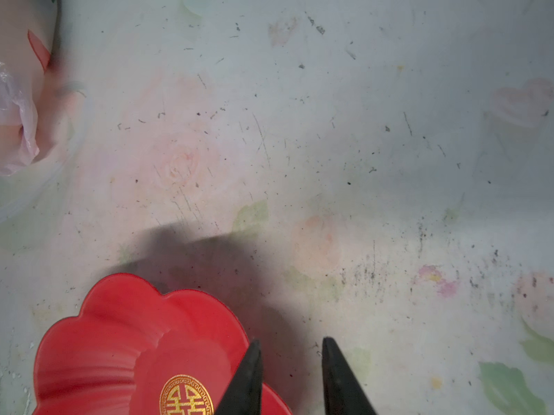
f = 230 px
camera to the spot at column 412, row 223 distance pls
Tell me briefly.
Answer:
6.9 inches.
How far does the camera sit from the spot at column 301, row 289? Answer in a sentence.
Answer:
The spot at column 301, row 289 sits about 7.7 inches away.
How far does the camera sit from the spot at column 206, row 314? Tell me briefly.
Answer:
7.4 inches, roughly.
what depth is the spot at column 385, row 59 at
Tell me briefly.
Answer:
Estimated at 7.5 inches.
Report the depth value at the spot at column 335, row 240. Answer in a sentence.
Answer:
That's 7.5 inches.
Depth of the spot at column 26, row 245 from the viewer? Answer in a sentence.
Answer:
It's roughly 12.1 inches from the lens.
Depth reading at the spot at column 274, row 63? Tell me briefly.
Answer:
Looks like 8.6 inches.
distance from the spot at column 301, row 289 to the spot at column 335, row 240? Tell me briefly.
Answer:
Estimated: 1.9 inches.
